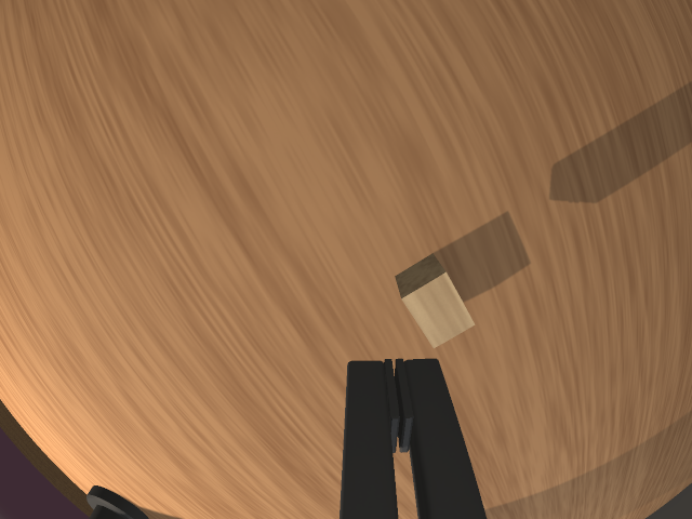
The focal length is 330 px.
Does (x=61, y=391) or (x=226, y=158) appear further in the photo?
(x=61, y=391)

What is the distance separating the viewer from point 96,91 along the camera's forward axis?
0.128 meters

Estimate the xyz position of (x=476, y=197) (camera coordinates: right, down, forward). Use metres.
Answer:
(0.060, -0.029, 0.142)

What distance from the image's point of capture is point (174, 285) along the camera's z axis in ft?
0.530

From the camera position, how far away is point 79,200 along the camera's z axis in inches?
5.80

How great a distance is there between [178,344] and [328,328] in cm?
9.1

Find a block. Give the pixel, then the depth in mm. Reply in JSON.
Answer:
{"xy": [433, 301], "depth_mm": 132}

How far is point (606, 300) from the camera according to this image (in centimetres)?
15.7

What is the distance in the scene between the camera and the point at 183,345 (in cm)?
17.4

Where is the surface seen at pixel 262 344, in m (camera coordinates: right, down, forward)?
(-0.045, 0.046, 0.171)

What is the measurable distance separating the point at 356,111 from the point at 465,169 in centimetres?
5.5

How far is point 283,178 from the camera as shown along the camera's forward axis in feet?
0.468

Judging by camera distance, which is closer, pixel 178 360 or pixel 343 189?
pixel 343 189

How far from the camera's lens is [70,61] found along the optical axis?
0.395 feet

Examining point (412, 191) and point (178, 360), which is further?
point (178, 360)

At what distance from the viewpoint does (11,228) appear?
0.506ft

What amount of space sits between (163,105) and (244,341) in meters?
0.129

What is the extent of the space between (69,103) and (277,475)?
0.287 meters
